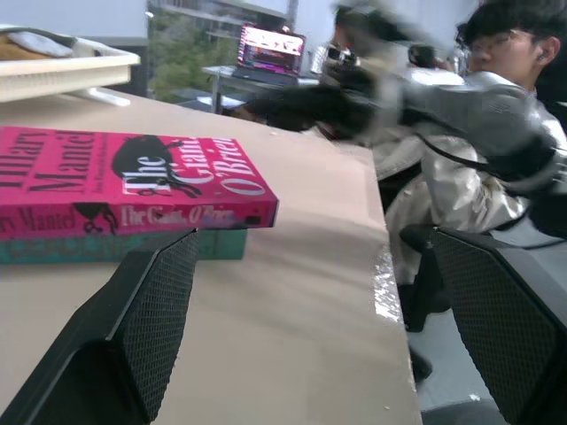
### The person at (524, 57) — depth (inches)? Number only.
32.6

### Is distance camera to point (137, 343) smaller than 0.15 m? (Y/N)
Y

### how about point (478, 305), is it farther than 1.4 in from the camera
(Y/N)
Y

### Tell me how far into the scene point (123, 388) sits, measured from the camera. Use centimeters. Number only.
6.3

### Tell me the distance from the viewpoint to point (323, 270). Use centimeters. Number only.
33.8

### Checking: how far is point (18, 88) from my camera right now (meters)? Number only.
0.433

